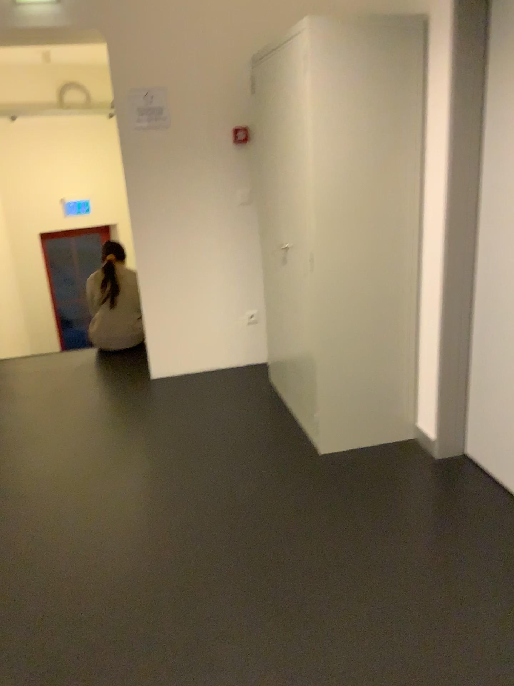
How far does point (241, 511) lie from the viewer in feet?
7.84

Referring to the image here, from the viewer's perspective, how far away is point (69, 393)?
374 cm

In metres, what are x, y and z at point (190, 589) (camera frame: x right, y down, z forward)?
(-0.23, 0.88, 1.97)

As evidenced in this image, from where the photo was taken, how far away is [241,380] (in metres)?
3.82

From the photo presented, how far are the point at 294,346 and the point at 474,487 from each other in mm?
1037

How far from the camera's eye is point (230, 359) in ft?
13.0

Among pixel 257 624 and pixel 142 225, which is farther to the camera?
pixel 142 225

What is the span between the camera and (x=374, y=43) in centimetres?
230

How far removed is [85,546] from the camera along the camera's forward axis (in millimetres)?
2227

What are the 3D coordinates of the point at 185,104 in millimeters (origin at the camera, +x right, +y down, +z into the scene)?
(-429, -1391, 3434)

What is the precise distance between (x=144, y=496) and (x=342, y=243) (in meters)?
1.42

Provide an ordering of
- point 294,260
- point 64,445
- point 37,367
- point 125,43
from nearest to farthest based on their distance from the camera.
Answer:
point 294,260 < point 64,445 < point 125,43 < point 37,367

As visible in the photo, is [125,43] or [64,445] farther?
[125,43]

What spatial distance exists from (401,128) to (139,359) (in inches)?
106

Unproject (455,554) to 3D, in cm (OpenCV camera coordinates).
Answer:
(72, 79, 206)

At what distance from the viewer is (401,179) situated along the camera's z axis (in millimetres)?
2496

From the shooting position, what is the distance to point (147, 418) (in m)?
3.32

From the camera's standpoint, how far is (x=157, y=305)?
3.74 m

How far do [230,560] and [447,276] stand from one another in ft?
4.74

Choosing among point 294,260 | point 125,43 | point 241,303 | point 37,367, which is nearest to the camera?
point 294,260

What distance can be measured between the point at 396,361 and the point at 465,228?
736mm

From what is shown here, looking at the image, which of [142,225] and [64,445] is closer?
[64,445]

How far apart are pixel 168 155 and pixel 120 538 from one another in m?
2.27
